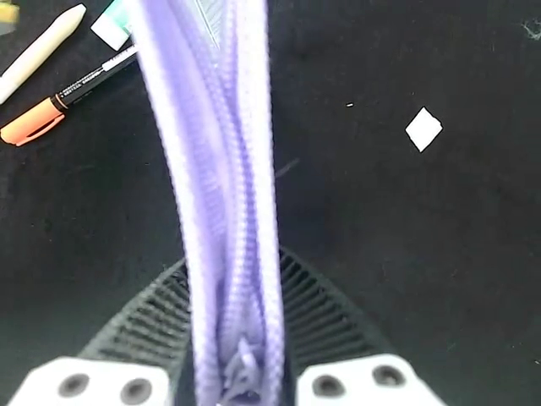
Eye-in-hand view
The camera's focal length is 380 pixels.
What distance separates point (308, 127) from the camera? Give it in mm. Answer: 269 mm
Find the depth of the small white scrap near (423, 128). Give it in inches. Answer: 10.8 in
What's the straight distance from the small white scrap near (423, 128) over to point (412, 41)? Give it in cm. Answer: 6.1 cm
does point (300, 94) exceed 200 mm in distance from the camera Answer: Yes
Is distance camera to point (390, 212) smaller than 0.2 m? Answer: No
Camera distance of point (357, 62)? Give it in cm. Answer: 26.7 cm
